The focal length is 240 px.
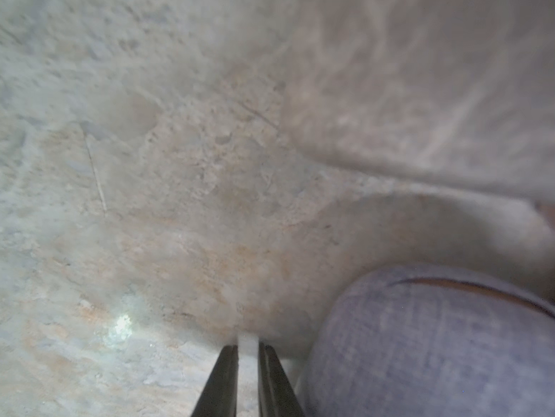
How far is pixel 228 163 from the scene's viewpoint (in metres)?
0.065

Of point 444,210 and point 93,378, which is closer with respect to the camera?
point 444,210

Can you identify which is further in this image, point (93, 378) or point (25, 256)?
point (93, 378)

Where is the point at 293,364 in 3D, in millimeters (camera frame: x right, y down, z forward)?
(6, 59, 96)

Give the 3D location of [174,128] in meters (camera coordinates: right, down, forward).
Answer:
(-0.028, -0.020, 0.061)

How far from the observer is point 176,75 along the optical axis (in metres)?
0.057

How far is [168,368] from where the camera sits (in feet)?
0.315

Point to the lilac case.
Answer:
[452, 345]

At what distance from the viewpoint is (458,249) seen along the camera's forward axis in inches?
3.03

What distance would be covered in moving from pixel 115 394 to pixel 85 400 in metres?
0.019

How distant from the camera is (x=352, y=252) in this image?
3.02 inches

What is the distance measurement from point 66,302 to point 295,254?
0.089m

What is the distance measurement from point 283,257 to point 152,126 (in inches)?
2.05

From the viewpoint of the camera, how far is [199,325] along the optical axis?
87 millimetres

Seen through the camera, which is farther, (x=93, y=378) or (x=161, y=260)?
(x=93, y=378)

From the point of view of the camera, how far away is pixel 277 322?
87mm

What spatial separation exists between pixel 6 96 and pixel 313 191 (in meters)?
0.086

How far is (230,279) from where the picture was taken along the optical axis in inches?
3.13
